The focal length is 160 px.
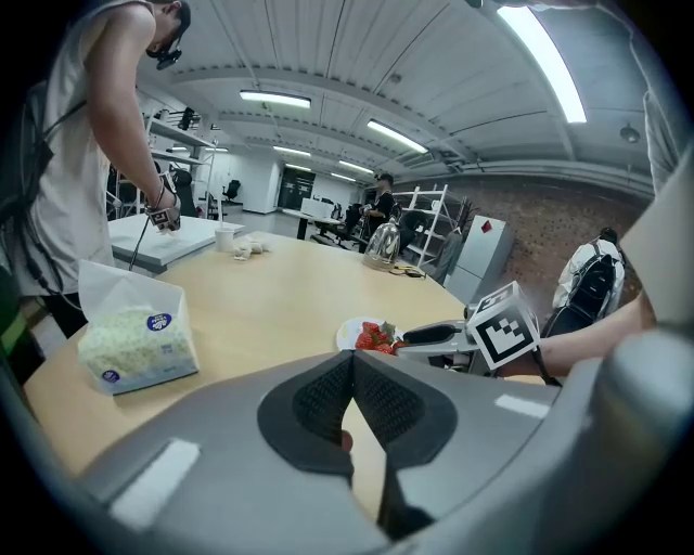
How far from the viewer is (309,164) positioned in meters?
4.52

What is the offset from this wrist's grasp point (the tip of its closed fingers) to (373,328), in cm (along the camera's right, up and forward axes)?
(3.6, -4.6, 17.4)

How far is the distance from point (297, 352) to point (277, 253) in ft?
1.51

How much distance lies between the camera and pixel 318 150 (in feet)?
14.19

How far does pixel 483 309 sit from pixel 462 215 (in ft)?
11.65

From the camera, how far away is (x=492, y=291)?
86.35 inches

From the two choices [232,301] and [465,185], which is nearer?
[232,301]

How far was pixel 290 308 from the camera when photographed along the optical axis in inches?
12.64

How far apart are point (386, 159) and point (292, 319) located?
17.118 ft

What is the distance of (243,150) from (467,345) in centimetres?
698.9

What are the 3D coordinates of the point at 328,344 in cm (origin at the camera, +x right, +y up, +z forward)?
(-3.6, -11.9, 26.3)

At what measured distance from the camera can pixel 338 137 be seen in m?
3.32

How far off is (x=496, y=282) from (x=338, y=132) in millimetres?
4598

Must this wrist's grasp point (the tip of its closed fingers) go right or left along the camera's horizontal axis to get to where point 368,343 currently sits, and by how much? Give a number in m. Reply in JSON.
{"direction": "right", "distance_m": 0.023}

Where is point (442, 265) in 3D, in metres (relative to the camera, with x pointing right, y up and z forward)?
(1.622, 0.151, 2.608)

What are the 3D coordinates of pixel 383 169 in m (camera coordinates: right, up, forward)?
(1.083, 3.324, 4.645)

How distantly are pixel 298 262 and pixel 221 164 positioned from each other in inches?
265.22

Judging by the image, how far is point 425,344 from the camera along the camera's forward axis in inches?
8.23

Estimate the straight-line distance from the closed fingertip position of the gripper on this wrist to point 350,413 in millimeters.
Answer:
132

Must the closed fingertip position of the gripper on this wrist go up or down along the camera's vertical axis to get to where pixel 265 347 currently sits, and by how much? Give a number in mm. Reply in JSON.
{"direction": "down", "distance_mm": 57}

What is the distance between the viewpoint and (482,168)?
2.12 m

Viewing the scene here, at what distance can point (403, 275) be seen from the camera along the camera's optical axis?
74.9cm

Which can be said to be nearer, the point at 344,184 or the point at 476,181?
the point at 476,181

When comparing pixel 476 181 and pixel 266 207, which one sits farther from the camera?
pixel 266 207

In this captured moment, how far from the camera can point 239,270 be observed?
0.40m

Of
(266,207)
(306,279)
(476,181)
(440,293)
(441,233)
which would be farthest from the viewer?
(266,207)

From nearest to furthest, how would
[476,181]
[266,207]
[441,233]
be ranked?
[476,181] < [441,233] < [266,207]
